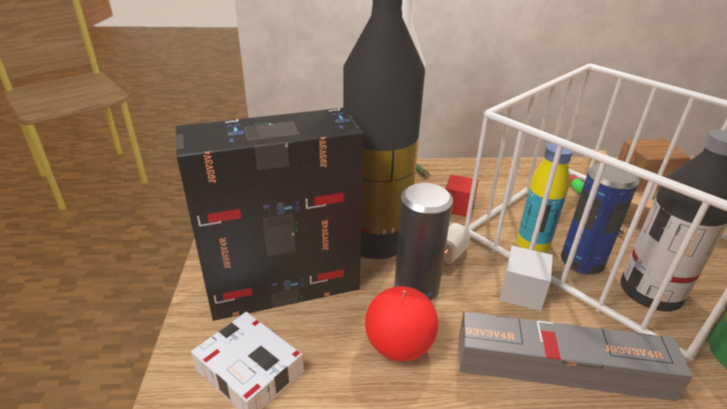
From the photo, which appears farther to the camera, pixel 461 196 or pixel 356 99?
pixel 461 196

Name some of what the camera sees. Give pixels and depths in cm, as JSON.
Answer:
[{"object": "box", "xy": [247, 363], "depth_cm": 45.8}, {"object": "bottle", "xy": [385, 120], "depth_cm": 51.6}]

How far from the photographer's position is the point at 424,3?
3.354 feet

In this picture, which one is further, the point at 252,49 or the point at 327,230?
the point at 252,49

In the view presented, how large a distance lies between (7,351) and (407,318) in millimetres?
1732

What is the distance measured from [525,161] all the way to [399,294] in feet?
1.515

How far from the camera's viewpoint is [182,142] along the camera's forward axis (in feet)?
1.438

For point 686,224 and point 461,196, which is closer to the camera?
point 686,224

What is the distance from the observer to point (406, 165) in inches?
22.00

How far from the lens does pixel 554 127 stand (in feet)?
3.946

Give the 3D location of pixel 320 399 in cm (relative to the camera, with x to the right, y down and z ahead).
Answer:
(-4.0, 18.2, 46.0)

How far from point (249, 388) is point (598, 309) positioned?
0.388 metres

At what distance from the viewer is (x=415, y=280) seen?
53.9 cm

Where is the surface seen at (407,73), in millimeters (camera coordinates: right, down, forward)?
(45, -132, 498)

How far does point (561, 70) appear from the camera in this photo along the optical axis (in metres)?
1.121

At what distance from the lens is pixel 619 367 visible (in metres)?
0.452

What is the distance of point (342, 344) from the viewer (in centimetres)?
51.3

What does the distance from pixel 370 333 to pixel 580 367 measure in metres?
0.198
